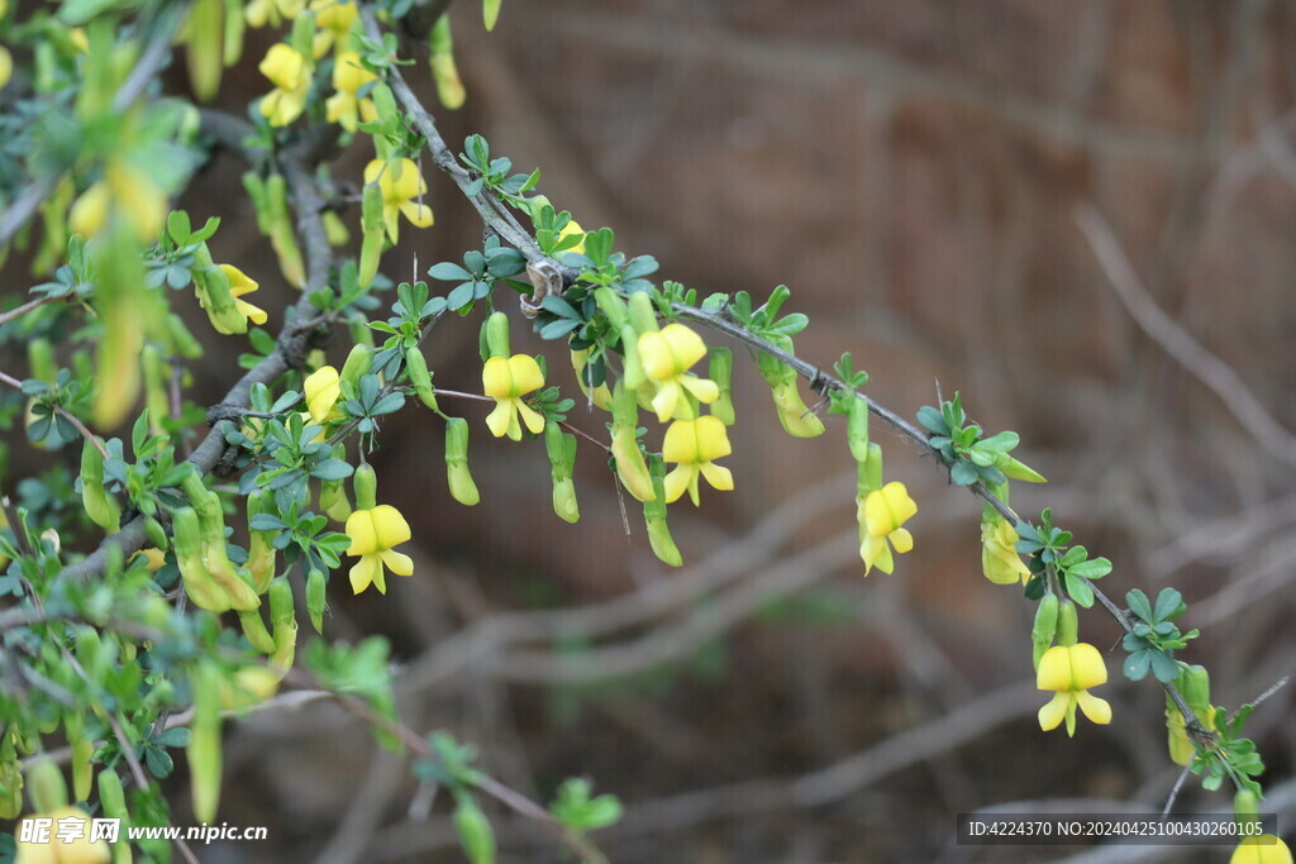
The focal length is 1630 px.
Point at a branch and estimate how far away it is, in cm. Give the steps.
Location: (716, 323)
Opposite edges: (361, 12), (1209, 738)
Apparent size = √((1209 - 361)² + (738 - 12)²) = 1116 px
True size ≈ 23.5 cm
Depth = focal length · true size / apparent size = 1630 · 23.5 / 1116 = 34.3 cm
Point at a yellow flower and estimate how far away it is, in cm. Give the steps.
Location: (673, 368)
Opposite edges: (665, 327), (677, 415)
Apparent size = √((677 - 665)² + (415 - 327)²) = 89 px
True size ≈ 1.7 cm
Depth = focal length · true size / apparent size = 1630 · 1.7 / 89 = 31.1 cm
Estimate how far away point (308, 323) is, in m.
0.411
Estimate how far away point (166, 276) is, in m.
0.361
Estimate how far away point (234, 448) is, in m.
0.372
